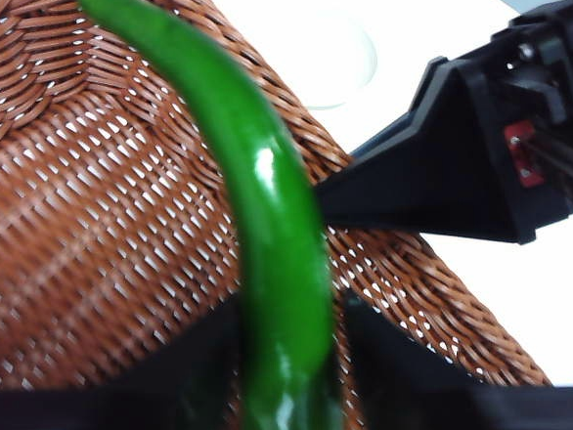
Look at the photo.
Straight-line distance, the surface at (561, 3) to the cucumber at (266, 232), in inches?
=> Just about 4 in.
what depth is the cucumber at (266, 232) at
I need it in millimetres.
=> The cucumber at (266, 232) sits about 106 mm away.
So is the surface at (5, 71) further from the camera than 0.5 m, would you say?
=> no
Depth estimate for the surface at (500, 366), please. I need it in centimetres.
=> 19 cm or so.
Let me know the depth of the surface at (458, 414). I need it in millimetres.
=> The surface at (458, 414) sits about 61 mm away.
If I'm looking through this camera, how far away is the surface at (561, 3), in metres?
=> That's 0.13 m.
